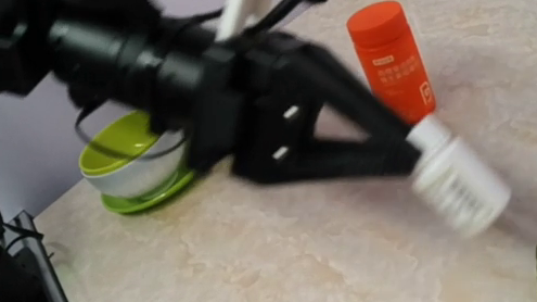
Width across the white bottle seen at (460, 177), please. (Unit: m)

0.033

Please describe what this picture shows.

A black robotic gripper reaches across a light, marbled surface and appears to hold a small white bottle by its cap, with an orange-red bottle and a green-and-white bowl on a green saucer nearby.

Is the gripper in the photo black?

Yes, the gripper is black.

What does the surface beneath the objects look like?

The surface is pale beige with a marbled, stone-like pattern.

